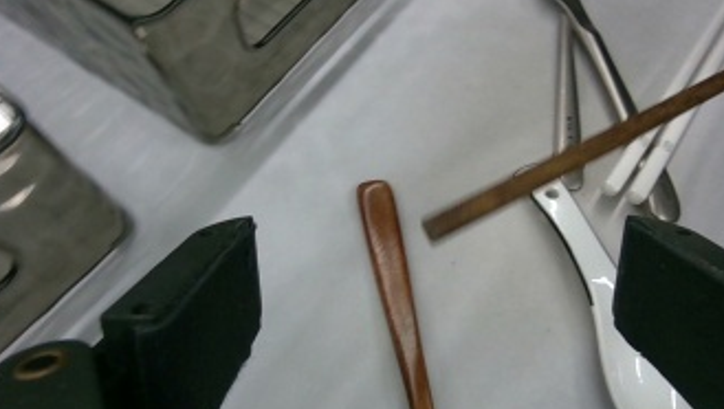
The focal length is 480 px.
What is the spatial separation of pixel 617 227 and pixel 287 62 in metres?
0.171

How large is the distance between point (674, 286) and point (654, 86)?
0.199 m

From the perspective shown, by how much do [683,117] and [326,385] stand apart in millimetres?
204

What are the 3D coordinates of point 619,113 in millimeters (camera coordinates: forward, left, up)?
(221, -124, 44)

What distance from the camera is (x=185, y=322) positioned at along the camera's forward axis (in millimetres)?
71

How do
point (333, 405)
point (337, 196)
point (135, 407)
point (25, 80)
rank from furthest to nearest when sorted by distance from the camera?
point (25, 80), point (337, 196), point (333, 405), point (135, 407)

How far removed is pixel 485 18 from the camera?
25.6cm

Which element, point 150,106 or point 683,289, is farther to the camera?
point 150,106

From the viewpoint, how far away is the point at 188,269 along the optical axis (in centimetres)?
8.0

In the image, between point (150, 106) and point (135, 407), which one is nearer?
point (135, 407)

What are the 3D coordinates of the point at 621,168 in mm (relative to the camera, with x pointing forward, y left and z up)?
(201, -114, 16)

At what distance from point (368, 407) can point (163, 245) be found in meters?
0.108

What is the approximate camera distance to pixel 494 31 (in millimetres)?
252

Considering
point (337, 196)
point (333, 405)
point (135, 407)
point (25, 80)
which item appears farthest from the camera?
point (25, 80)

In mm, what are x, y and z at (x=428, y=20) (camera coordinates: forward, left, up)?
(256, -36, 99)

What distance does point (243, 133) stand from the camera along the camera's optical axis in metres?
0.229

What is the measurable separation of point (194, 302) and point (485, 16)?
0.774ft

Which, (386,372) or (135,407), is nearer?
(135,407)

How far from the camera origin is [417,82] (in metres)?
0.239

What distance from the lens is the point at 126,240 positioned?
0.683 ft

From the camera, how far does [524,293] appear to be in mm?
193

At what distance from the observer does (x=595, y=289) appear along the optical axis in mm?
180

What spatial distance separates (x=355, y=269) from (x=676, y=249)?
137mm
